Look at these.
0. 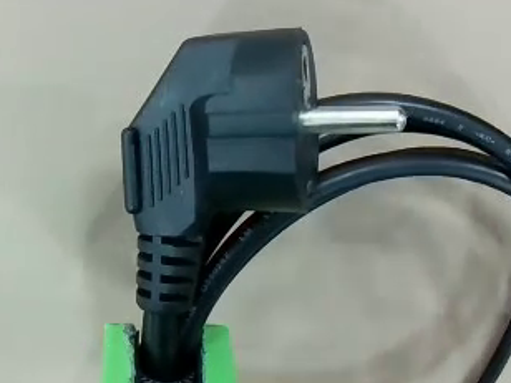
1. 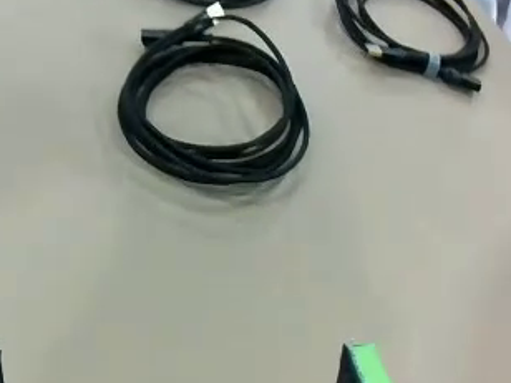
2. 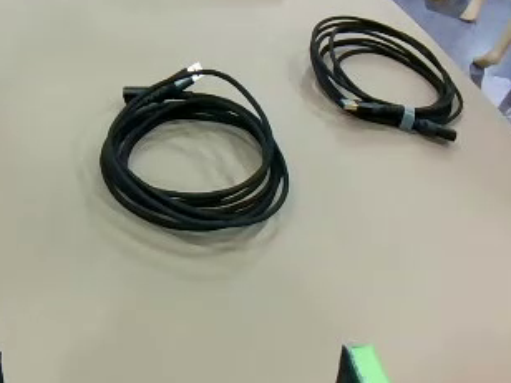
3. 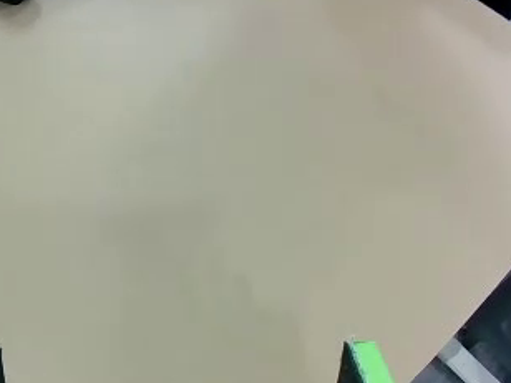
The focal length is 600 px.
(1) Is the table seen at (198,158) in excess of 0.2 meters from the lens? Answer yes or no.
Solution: Yes
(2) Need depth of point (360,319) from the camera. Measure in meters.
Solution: Around 0.341 meters.
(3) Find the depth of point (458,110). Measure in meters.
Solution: Somewhere near 0.463 meters.
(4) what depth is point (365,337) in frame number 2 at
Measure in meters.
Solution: Around 0.364 meters.
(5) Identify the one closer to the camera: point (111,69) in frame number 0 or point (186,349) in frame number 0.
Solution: That's point (186,349) in frame number 0.
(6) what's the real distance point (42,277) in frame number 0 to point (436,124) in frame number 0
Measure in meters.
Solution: Roughly 0.126 meters.
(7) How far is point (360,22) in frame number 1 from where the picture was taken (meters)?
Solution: It's 0.503 meters away.
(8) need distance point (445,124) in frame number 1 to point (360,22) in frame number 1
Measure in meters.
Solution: It comes to 0.115 meters.
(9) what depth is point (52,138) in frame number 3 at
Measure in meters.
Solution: Around 0.402 meters.
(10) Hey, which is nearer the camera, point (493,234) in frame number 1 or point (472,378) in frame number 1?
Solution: Closer: point (472,378) in frame number 1
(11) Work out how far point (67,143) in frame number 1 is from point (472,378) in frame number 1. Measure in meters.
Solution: Close to 0.307 meters.
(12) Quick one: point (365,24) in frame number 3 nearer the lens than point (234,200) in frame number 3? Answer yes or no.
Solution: No
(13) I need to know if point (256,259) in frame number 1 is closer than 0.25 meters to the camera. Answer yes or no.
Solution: No
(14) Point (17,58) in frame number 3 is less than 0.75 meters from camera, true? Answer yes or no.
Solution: Yes
